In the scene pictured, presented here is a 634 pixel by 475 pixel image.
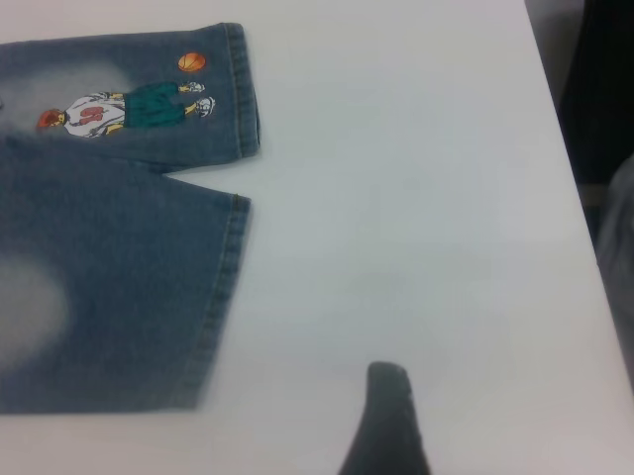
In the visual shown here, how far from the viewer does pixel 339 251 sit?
0.482m

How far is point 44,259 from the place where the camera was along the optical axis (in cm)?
49.7

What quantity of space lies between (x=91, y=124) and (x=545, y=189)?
1.371 feet

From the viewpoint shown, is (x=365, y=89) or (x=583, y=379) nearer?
(x=583, y=379)

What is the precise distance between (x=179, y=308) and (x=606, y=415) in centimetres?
30.7

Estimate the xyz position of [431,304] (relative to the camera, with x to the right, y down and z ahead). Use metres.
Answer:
(0.089, 0.046, 0.449)

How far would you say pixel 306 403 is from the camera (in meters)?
0.413

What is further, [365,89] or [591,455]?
[365,89]

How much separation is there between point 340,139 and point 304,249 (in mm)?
126

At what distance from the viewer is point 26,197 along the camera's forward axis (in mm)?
533

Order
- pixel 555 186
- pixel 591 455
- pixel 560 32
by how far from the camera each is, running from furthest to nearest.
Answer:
pixel 560 32 → pixel 555 186 → pixel 591 455

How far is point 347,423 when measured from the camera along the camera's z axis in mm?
403

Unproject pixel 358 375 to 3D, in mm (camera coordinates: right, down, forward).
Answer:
(33, 93, 421)

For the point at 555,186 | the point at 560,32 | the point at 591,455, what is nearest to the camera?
the point at 591,455

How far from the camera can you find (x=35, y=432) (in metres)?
0.416

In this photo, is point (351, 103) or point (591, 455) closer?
point (591, 455)

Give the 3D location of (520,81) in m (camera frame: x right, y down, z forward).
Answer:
(0.199, -0.154, 0.580)

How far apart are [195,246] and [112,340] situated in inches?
3.84

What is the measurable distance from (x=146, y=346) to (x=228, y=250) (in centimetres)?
9.9

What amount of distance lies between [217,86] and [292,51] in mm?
89

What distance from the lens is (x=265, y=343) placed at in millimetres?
440

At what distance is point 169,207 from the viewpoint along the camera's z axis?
0.518 m

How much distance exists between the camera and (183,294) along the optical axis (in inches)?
18.44
